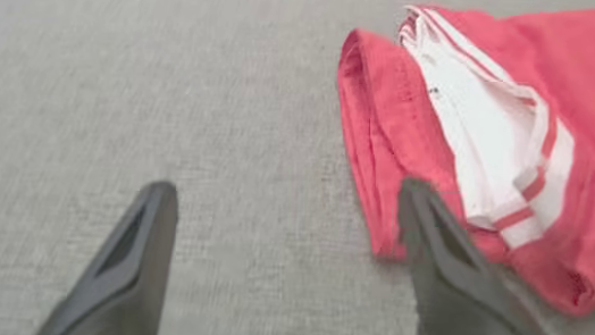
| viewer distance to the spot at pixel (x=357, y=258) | 184 millimeters |
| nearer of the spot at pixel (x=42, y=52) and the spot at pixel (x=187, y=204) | The spot at pixel (x=187, y=204) |
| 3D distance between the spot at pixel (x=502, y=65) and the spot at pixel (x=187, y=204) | 150 millimeters |
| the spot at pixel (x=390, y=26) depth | 321 millimeters |
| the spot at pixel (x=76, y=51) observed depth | 272 millimeters |
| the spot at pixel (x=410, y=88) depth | 227 millimeters |
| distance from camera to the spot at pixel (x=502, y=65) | 246 millimeters |
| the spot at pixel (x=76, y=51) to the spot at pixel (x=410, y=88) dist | 164 millimeters |
